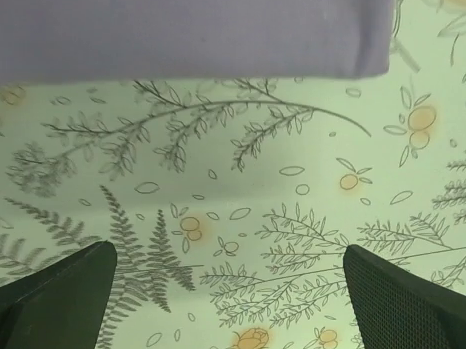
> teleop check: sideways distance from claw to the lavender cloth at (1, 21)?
3.3 in to the left
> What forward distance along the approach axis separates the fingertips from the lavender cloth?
2.5 in
